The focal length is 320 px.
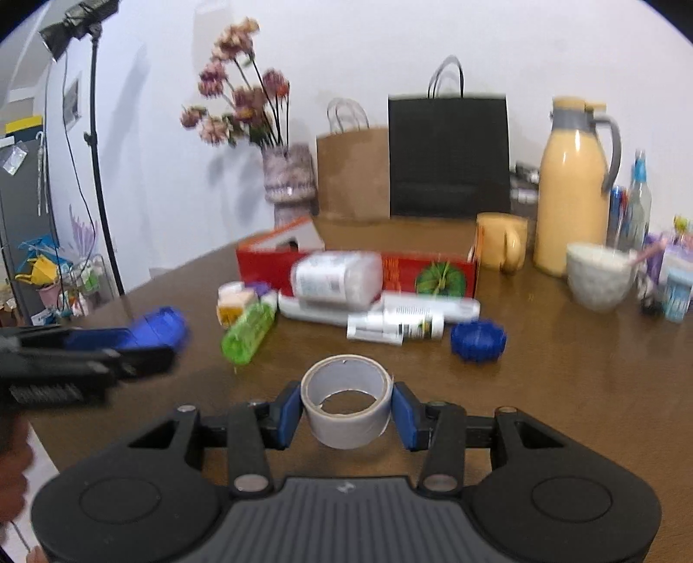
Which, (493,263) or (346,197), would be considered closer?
(493,263)

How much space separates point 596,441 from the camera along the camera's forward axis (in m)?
0.169

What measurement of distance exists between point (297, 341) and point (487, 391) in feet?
0.636

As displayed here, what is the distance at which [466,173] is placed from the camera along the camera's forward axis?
22.32 inches

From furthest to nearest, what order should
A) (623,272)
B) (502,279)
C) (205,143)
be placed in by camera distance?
(205,143) → (502,279) → (623,272)

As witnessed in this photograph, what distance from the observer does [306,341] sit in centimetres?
33.3

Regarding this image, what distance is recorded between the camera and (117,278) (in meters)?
0.871

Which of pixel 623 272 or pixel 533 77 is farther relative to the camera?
pixel 533 77

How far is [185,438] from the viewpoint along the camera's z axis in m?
0.070

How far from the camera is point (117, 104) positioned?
978 millimetres

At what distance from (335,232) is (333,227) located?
0.011 m

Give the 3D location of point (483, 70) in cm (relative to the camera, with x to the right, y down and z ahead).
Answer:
(30.5, -54.5, 52.5)

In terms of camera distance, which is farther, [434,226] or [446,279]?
[434,226]

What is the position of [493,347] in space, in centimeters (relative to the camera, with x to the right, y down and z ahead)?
(12.8, 3.2, 26.3)

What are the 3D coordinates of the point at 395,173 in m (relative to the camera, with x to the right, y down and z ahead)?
(0.100, -0.293, 0.631)

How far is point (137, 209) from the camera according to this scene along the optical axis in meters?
1.187

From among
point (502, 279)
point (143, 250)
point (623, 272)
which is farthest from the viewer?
point (143, 250)

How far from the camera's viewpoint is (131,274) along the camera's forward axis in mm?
1409

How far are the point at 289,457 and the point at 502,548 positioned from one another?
184 mm

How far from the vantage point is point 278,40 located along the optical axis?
0.654 metres

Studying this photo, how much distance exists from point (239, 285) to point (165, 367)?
30.5 cm

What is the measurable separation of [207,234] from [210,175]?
0.727 ft

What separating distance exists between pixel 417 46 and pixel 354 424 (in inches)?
32.07
